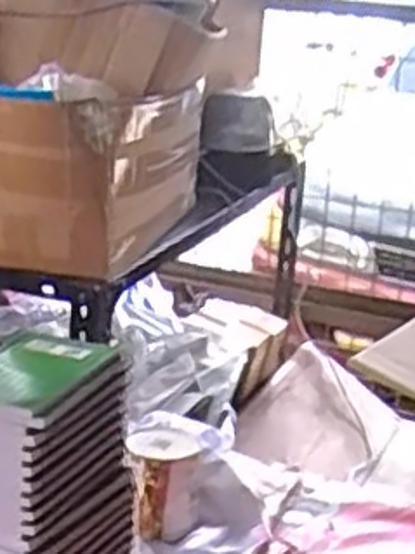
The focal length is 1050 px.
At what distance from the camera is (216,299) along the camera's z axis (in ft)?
6.864

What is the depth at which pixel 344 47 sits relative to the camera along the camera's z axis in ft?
6.551

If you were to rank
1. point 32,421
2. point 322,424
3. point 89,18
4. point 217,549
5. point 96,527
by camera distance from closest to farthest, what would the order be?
point 32,421, point 96,527, point 217,549, point 89,18, point 322,424

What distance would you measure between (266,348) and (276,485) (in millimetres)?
747

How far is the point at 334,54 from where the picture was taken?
6.627 ft

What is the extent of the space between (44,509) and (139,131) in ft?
2.273

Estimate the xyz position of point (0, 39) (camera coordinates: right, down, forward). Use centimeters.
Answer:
(-24.7, -28.2, 127.8)

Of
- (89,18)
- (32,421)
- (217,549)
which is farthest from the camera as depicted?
(89,18)

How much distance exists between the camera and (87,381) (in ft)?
2.352

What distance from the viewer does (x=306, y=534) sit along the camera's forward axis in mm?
1057

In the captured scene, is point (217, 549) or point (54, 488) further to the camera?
point (217, 549)

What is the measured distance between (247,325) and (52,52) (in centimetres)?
75.9

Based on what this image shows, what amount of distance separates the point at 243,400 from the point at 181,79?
673mm

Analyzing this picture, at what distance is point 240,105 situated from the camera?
180.3cm

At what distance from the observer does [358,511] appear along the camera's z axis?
110.1 cm

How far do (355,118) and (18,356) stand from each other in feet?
4.818

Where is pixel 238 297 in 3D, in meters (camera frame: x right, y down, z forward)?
(0.063, 0.043, 2.116)

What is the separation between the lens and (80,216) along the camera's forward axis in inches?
48.78

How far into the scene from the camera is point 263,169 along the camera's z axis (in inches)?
69.65

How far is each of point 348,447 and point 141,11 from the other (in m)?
0.934

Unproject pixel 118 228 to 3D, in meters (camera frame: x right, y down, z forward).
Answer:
(-0.108, -0.059, 1.288)

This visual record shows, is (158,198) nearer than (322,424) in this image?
Yes

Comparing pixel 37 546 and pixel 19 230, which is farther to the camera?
pixel 19 230
